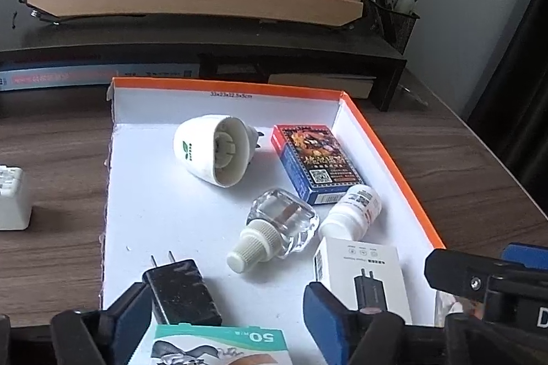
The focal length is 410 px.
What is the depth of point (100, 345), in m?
0.099
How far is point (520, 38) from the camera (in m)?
0.637
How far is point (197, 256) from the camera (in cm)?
28.2
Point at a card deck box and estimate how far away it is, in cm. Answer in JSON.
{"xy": [313, 165], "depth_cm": 34.5}
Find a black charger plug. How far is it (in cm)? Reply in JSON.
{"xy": [184, 292], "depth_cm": 23.6}
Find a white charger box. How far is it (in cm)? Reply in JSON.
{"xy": [365, 281], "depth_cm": 25.3}
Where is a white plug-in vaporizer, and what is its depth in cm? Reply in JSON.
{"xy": [214, 152], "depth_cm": 29.4}
